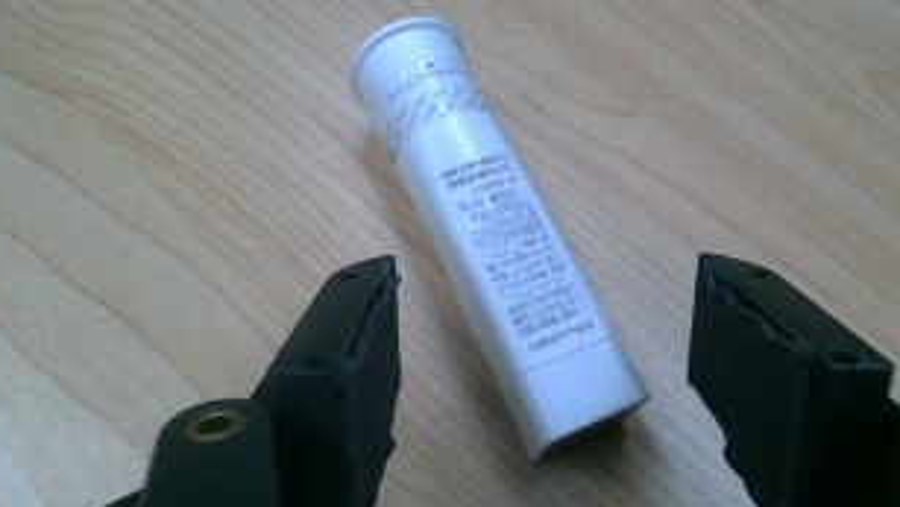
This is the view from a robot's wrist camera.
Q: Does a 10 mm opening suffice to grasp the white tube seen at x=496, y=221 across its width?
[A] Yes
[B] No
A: B
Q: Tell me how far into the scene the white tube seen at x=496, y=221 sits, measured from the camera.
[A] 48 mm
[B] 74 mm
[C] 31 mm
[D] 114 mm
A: D
